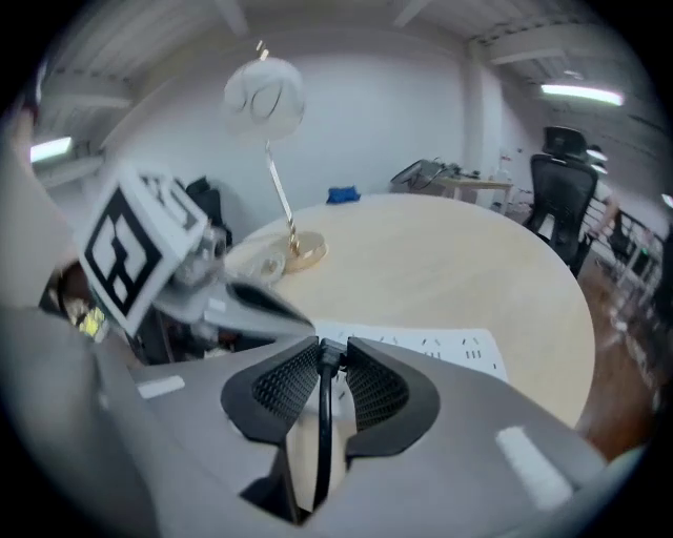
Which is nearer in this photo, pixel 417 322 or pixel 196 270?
pixel 196 270

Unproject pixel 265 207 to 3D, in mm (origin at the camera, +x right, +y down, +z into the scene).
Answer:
(-769, -624, 1562)

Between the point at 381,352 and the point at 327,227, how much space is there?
44.7 centimetres

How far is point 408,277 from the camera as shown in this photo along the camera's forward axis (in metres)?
0.254

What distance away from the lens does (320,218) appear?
585 millimetres

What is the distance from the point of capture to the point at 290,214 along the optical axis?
0.289 m

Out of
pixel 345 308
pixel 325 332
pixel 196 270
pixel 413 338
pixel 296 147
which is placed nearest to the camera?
pixel 196 270

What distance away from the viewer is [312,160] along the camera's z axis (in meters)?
1.421

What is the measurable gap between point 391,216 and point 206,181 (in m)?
1.856

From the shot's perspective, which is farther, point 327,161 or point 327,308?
point 327,161

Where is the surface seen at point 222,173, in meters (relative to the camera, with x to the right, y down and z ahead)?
(-1.177, -0.942, 1.283)

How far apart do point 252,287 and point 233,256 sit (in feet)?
1.126

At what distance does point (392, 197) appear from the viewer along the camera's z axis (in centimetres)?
72.0

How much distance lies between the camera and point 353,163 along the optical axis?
4.960ft

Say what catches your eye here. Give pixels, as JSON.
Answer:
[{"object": "small black plug", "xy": [331, 356]}, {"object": "thin black cord", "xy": [324, 426]}]

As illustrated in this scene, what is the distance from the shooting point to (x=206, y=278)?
10.2cm

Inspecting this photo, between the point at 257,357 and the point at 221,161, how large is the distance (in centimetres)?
194.9

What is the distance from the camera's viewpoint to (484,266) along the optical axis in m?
0.237
